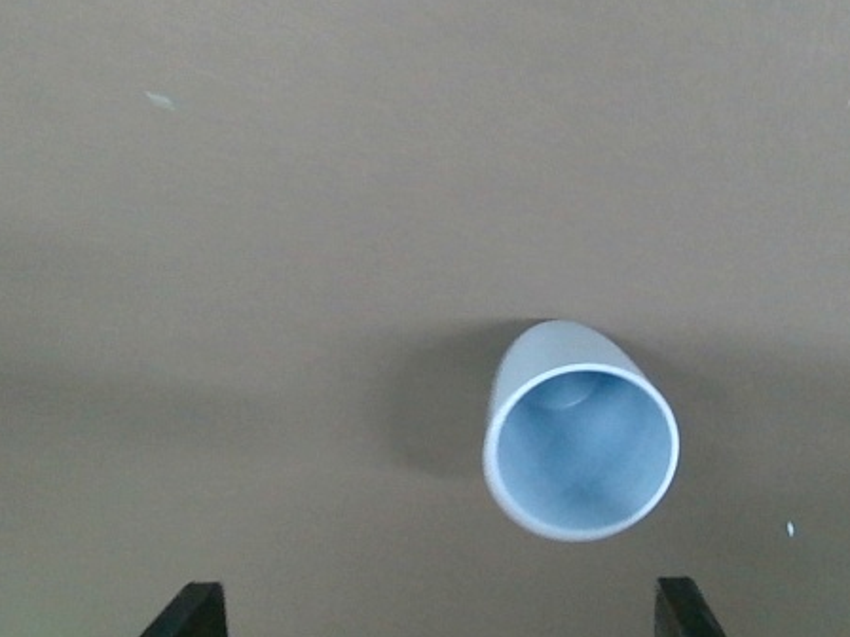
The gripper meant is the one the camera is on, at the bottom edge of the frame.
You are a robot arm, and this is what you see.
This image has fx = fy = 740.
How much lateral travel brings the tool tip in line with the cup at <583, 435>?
right 5.8 cm

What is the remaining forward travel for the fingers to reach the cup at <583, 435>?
21.8 cm

